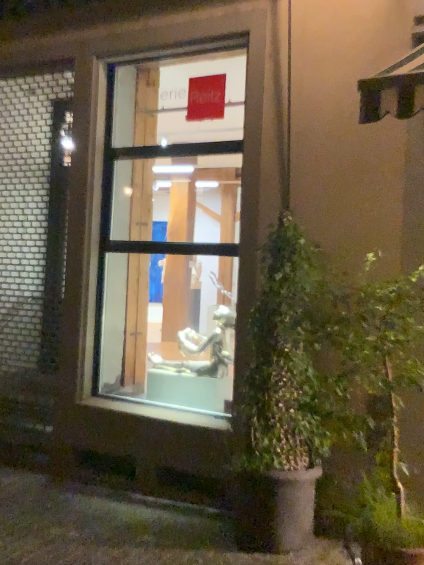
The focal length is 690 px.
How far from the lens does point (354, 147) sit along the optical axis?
484cm

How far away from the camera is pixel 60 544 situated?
4531mm

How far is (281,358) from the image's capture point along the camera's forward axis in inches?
178

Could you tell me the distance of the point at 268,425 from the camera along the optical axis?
4619 mm

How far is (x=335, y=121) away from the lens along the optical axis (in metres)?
4.96

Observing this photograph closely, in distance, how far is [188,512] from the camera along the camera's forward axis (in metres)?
5.04

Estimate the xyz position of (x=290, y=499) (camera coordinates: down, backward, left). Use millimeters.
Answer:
(1355, -4426, -489)

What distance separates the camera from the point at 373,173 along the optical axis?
15.6ft

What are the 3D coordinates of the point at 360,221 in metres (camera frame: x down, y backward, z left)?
(-0.43, -4.85, -1.04)

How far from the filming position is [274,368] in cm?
459

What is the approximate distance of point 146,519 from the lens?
4938 mm

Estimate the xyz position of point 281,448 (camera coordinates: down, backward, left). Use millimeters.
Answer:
(1070, -4552, -444)
